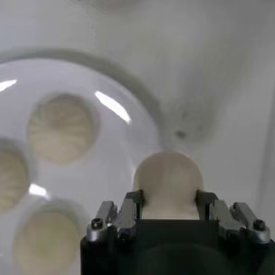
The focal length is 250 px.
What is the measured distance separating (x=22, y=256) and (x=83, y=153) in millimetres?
149

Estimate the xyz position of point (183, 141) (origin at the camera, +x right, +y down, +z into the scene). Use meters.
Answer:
(0.071, 0.006, 0.368)

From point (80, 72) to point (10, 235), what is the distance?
233 mm

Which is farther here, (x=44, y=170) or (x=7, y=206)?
(x=44, y=170)

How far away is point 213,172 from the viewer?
376mm

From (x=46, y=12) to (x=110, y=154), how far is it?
20.9 cm

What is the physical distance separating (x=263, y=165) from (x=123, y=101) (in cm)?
25.1

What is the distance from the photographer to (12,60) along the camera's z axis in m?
0.333

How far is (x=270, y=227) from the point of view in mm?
387

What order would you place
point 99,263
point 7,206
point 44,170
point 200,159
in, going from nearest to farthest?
1. point 99,263
2. point 7,206
3. point 44,170
4. point 200,159

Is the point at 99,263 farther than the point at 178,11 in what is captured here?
No

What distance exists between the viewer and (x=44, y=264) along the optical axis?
0.315 metres

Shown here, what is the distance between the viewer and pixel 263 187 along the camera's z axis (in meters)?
0.387

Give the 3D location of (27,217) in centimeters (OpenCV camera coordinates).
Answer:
(-14.5, 10.5, 33.5)

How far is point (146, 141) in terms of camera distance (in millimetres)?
340

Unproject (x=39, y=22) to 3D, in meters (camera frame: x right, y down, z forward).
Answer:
(-0.130, -0.153, 0.336)

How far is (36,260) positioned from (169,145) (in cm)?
23.0

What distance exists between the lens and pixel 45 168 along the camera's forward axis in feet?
1.114

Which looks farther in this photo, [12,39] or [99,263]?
[12,39]

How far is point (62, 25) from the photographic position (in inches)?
13.38

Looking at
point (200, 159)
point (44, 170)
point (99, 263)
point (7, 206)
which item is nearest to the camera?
point (99, 263)

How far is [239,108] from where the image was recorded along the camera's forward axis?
1.243ft

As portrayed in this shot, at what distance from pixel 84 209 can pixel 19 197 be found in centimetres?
8.4
